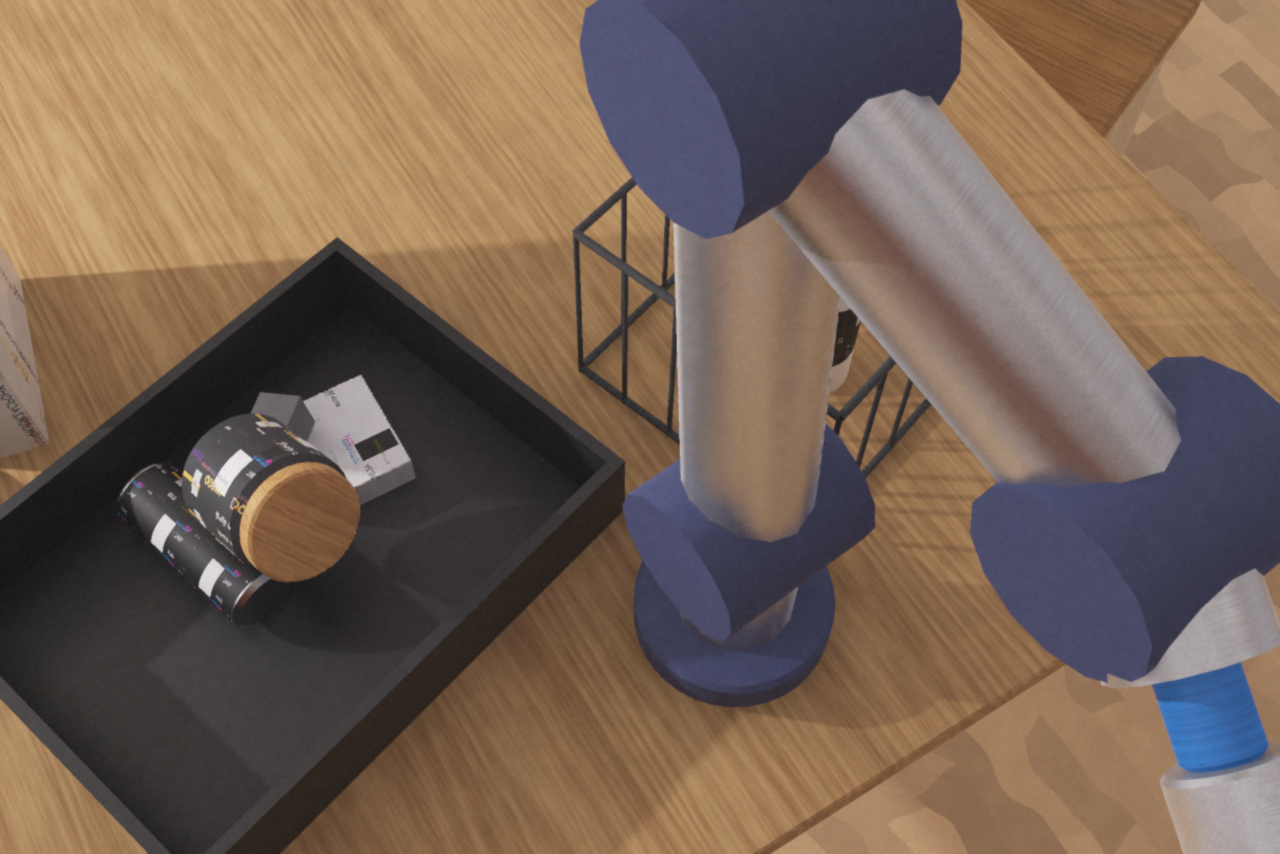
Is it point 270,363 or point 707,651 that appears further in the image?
point 270,363

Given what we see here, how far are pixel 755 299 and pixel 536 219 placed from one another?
0.590m

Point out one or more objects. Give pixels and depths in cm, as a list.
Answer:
- jar (271, 497): 92.9 cm

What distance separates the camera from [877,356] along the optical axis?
3.851 feet

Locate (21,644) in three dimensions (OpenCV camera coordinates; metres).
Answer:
(-0.440, 0.155, 1.036)

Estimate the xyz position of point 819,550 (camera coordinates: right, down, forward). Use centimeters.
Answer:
(11.0, 7.6, 89.1)

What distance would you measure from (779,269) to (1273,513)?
245 mm

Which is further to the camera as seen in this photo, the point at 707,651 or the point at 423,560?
the point at 423,560

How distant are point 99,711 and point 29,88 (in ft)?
1.993

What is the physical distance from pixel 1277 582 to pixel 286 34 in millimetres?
1557

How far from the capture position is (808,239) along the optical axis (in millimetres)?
617

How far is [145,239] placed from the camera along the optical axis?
1.224 m

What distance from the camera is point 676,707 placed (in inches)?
40.23

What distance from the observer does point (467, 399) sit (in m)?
1.145

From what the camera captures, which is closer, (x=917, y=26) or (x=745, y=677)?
(x=917, y=26)

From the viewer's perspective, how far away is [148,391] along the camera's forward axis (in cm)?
106.0

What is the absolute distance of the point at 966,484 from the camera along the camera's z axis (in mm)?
1115

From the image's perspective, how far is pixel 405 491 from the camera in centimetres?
110.2
